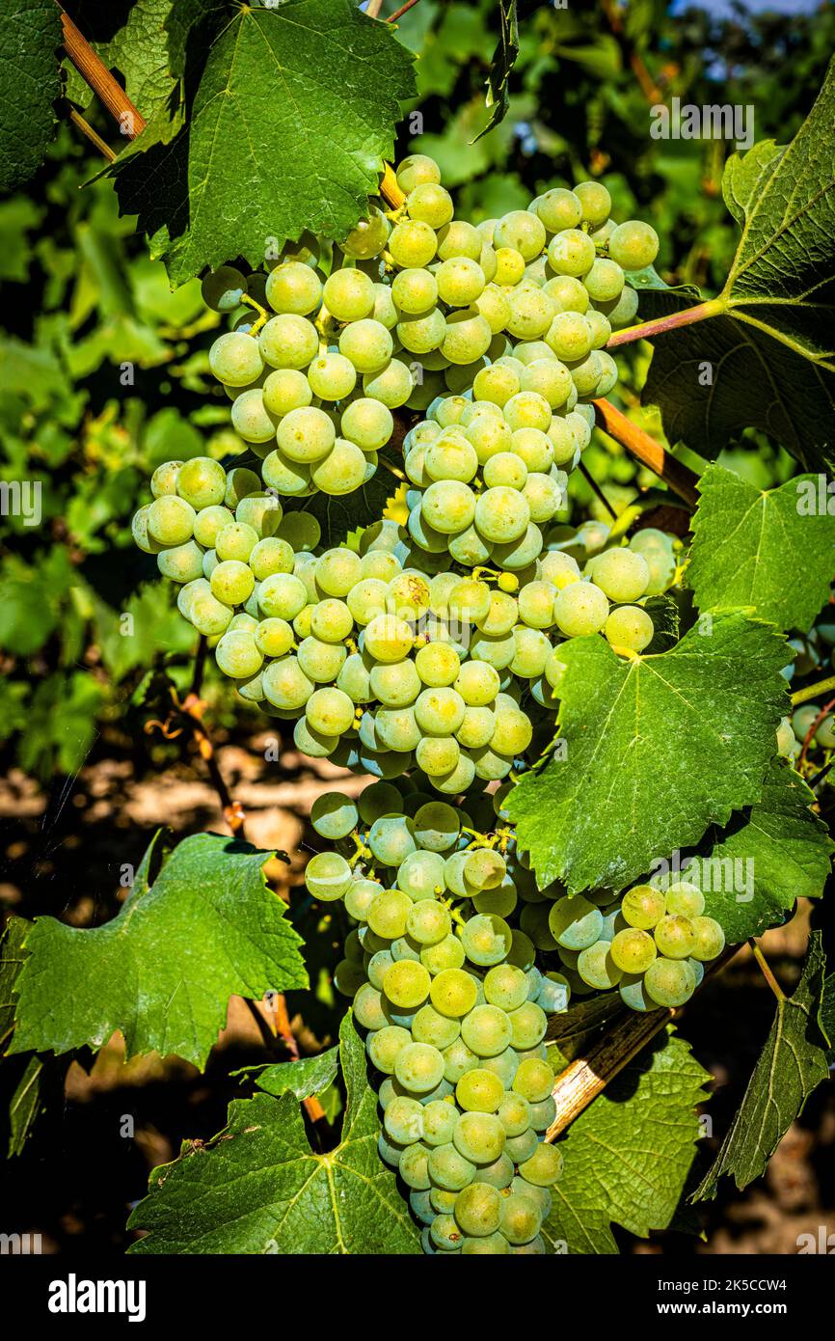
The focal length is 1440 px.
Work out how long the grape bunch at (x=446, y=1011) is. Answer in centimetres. 12.9 centimetres
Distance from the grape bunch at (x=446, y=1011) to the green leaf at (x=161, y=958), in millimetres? 98 millimetres
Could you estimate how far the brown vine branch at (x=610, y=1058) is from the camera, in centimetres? 40.5 centimetres
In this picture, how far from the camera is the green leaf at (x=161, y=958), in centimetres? 42.9 centimetres
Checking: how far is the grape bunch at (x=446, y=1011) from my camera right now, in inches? 14.9 inches
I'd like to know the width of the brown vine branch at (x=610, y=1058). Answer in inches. 0.4 inches
